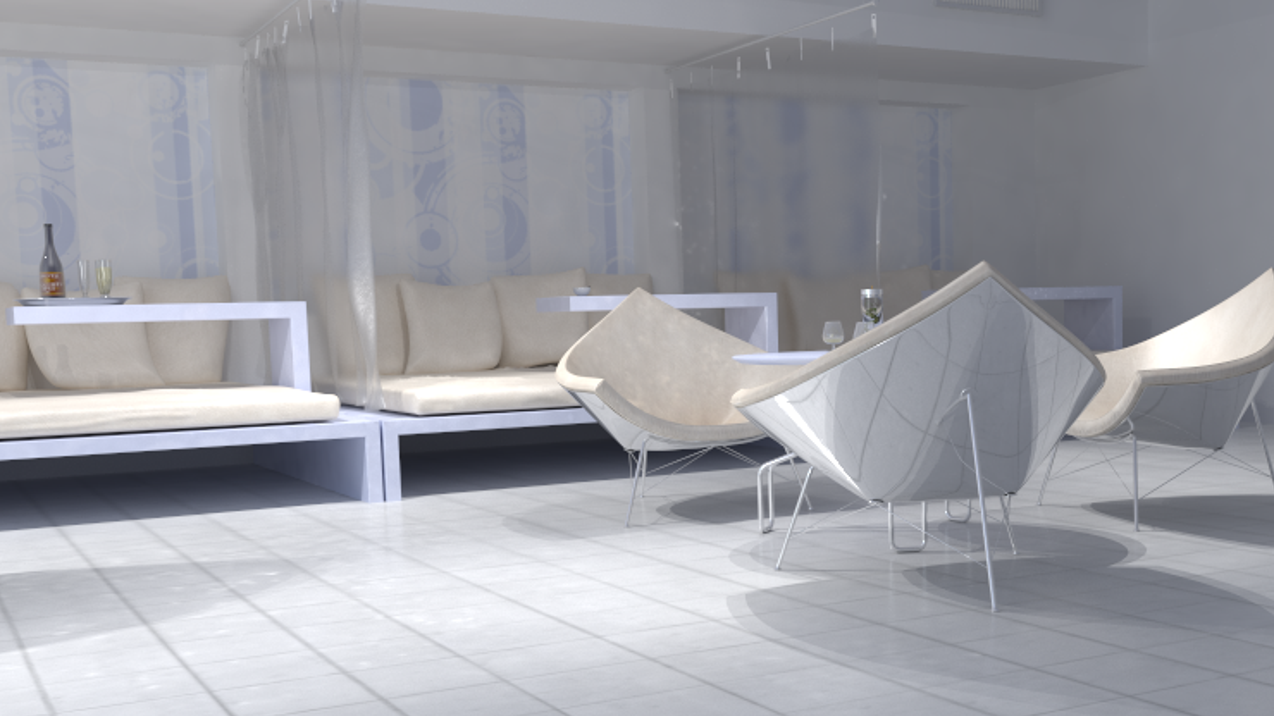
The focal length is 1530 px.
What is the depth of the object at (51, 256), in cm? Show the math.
Edges: (47, 222), (54, 298)
Real size ≈ 29.5 cm
Size in the image = sqrt((54 - 47)^2 + (298 - 222)^2) = 76 px
Depth = focal length * real size / size in the image = 1530 * 29.5 / 76 = 593.9 cm
